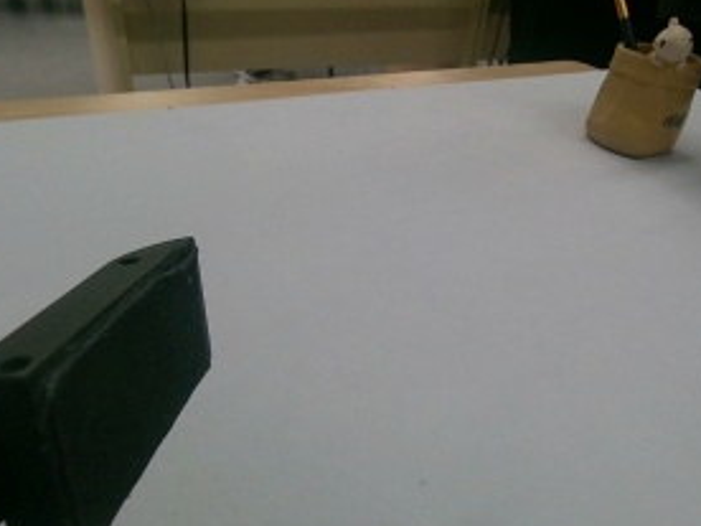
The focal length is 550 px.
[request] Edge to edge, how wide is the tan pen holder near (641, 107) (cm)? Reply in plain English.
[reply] Roughly 7.3 cm.
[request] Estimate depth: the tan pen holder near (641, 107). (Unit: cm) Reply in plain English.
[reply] 43.3 cm from the camera.
